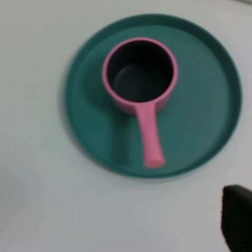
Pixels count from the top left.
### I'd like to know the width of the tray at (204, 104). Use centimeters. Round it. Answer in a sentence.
For the tray at (204, 104), the width is 23 cm.

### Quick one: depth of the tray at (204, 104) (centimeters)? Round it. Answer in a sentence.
The tray at (204, 104) is at a depth of 42 cm.

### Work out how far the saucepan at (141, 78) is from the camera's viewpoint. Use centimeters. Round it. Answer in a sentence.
In camera coordinates, the saucepan at (141, 78) has a depth of 44 cm.

